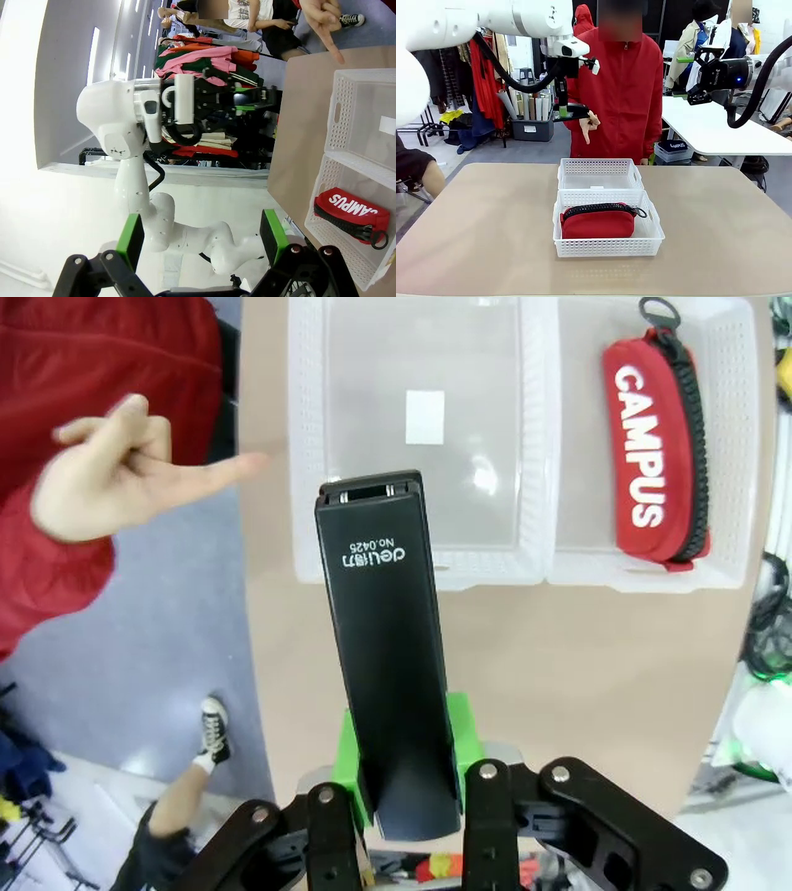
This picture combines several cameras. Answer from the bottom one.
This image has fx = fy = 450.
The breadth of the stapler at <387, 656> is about 3 centimeters.
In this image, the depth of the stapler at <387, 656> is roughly 12 centimeters.
